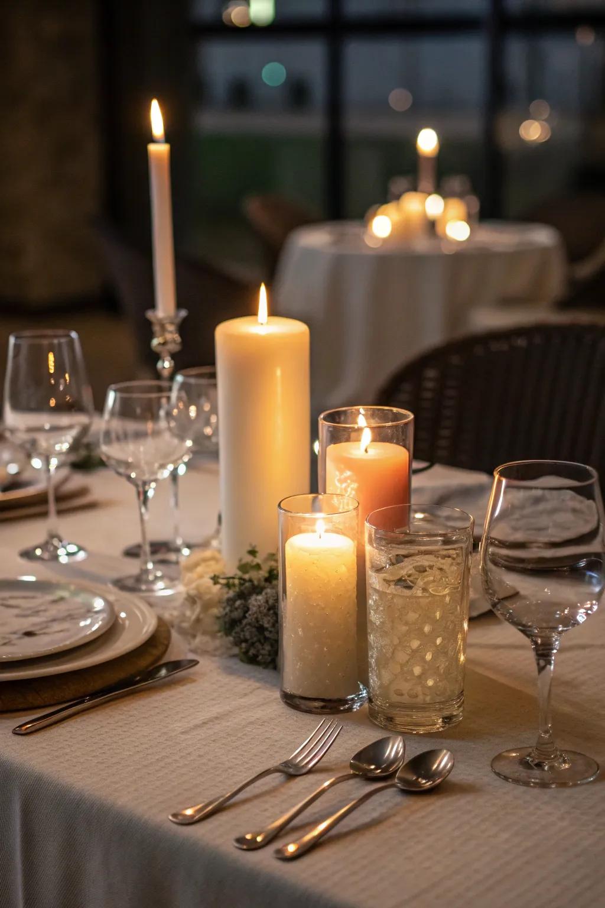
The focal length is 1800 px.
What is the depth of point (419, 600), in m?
1.255
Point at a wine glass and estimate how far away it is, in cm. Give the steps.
Position in the image: (142, 459)
Edge pixels: (139, 382), (148, 593)
Apparent size = sqrt((148 - 139)^2 + (593 - 382)^2) = 211 px
True size ≈ 18.1 cm
Depth = focal length * true size / apparent size = 1800 * 18.1 / 211 = 154.4 cm
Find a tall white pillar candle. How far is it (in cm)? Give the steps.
Position in the image: (261, 424)
Edge pixels: (231, 568), (264, 288)
Apparent size = sqrt((264 - 231)^2 + (568 - 288)^2) = 282 px
True size ≈ 22.9 cm
Depth = focal length * true size / apparent size = 1800 * 22.9 / 282 = 146.2 cm
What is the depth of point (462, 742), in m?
1.268
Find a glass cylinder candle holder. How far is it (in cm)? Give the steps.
Position in the image: (367, 472)
Edge pixels: (364, 682), (367, 407)
Apparent size = sqrt((367 - 364)^2 + (682 - 407)^2) = 275 px
True size ≈ 20.8 cm
Depth = focal length * true size / apparent size = 1800 * 20.8 / 275 = 136.1 cm
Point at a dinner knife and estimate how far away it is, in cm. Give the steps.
Position in the image: (105, 694)
Edge pixels: (13, 732), (196, 659)
Apparent size = sqrt((196 - 13)^2 + (732 - 659)^2) = 197 px
True size ≈ 14.5 cm
Depth = focal length * true size / apparent size = 1800 * 14.5 / 197 = 132.5 cm
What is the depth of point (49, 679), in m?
1.340
